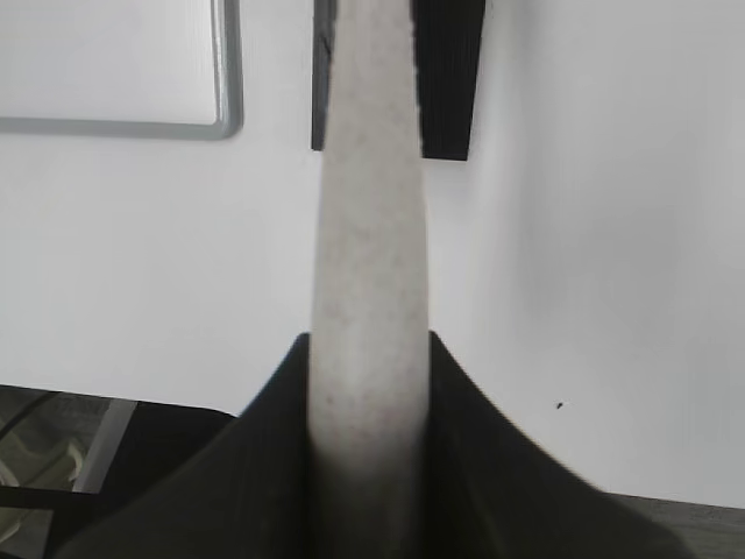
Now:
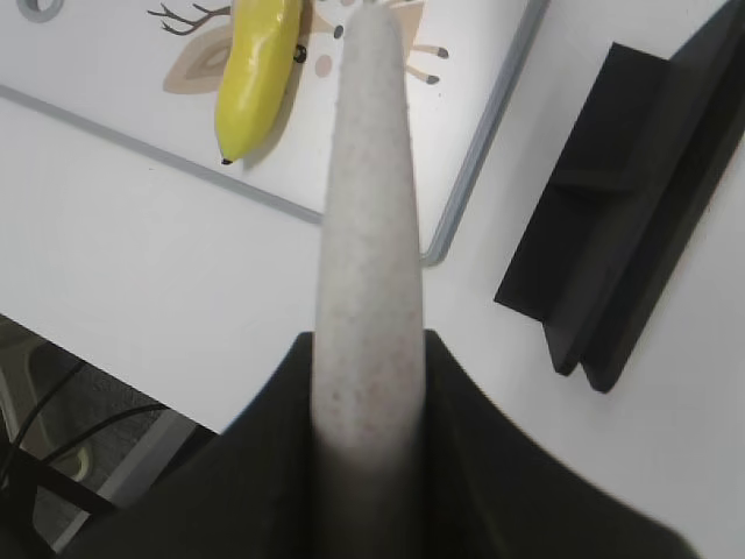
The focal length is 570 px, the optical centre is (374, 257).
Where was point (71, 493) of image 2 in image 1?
[14, 497]
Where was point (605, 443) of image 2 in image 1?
[474, 258]
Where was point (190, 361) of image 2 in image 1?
[30, 333]
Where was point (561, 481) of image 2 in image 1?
on the gripper
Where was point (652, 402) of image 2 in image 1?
[505, 199]
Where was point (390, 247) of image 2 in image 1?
moved
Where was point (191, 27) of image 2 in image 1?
out of view
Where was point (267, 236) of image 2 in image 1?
[43, 169]
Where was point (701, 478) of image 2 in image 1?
[576, 257]
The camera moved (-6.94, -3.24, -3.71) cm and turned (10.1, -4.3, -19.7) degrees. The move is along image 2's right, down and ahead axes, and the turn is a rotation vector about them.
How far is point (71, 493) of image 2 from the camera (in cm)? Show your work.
Same point in image 1: (14, 497)
Lens distortion: small
Corrected for the turn = (14, 497) rotated by (-10.1, 4.3, 19.7) degrees = (-29, 470)
Parallax in x = -29 − 71 = -100 px
Pixels from centre = -29 − 374 = -403 px
Depth = (focal length × move right − pixels from centre × move ahead) ÷ parallax = (570 × (-6.94) − (-403) × (-3.71)) ÷ (-100) = (-3955.8 − 1495.13) ÷ (-100) = -5450.93 ÷ (-100) = 54.5 cm
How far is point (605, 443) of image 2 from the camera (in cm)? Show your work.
Same point in image 1: (474, 258)
Lens distortion: small
Corrected for the turn = (474, 258) rotated by (-10.1, 4.3, 19.7) degrees = (497, 401)
Parallax in x = 497 − 605 = -108 px
Pixels from centre = 497 − 374 = 123 px
Depth = (focal length × move right − pixels from centre × move ahead) ÷ parallax = (570 × (-6.94) − 123 × (-3.71)) ÷ (-108) = (-3955.8 − (-456.33)) ÷ (-108) = -3499.47 ÷ (-108) = 32.4 cm
